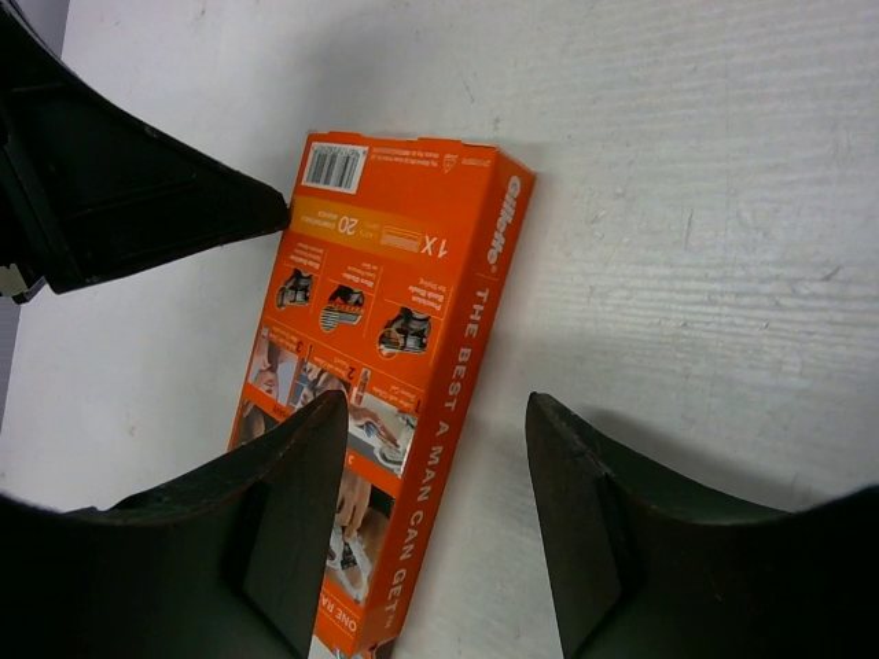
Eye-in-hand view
How far away is the orange pack @ [394, 253] from the hand's fingertips (centimetres)? Return JSON.
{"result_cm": 5.4}

